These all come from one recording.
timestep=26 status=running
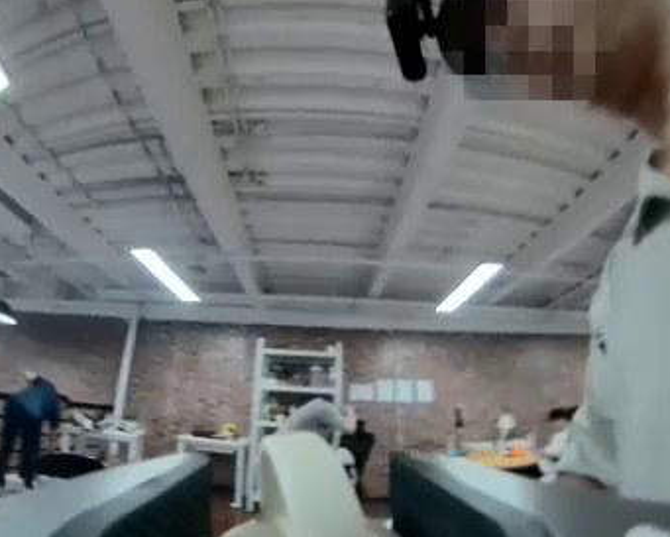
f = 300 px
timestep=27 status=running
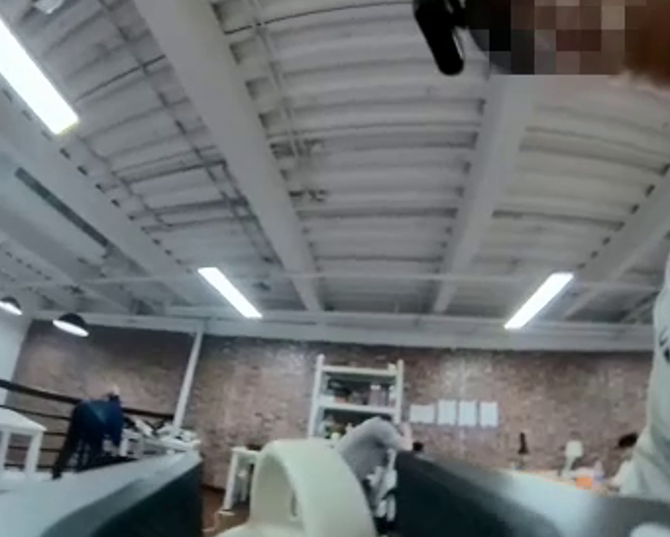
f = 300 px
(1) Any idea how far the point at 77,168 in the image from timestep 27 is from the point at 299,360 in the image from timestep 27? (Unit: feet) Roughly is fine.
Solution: ~11 ft
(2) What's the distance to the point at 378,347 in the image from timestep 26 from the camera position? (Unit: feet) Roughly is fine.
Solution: ~13 ft
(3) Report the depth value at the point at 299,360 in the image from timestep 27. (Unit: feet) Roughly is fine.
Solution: ~13 ft
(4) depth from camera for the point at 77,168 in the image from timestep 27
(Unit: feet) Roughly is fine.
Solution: ~7 ft
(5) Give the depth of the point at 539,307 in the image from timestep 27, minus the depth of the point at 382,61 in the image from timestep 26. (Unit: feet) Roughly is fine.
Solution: 4 ft
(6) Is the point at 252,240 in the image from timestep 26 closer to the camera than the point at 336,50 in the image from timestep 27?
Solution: No
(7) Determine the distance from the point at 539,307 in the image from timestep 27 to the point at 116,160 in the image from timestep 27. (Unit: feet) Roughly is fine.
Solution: ~13 ft
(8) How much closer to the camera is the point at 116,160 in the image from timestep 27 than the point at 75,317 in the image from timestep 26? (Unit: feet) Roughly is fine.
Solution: 5 ft
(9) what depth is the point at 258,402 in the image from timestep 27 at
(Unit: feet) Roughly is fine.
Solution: ~12 ft
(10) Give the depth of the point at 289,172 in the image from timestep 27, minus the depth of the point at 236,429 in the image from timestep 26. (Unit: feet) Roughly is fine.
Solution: -3 ft
